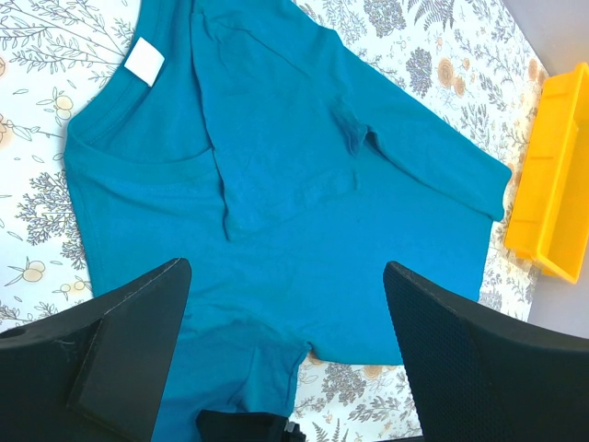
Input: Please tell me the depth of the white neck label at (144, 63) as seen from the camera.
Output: 27 centimeters
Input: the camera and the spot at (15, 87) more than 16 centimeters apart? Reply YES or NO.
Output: YES
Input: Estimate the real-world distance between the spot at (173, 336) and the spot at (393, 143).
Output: 38 centimeters
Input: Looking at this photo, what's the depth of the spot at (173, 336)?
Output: 13 centimeters
